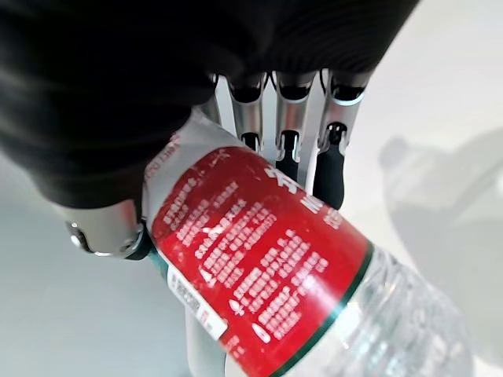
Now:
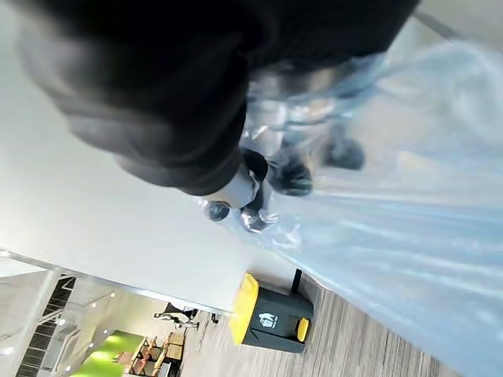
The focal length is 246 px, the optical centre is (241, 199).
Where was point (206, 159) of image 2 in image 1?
on the gripper
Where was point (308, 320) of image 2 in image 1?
out of view
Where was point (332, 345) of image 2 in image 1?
out of view
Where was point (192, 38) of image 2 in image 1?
on the gripper
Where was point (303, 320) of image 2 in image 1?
out of view
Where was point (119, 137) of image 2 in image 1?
moved
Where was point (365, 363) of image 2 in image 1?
out of view
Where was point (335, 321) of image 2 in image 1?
out of view
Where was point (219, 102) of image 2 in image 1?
on the gripper
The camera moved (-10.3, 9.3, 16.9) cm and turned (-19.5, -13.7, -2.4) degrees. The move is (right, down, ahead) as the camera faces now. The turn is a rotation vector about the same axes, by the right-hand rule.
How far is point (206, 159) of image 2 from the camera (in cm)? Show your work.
Same point in image 1: it moves with the camera, so can't triangulate
Depth ≈ 8.0 cm
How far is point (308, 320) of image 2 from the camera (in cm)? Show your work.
Same point in image 1: out of view, so can't triangulate
Depth ≈ 122.5 cm
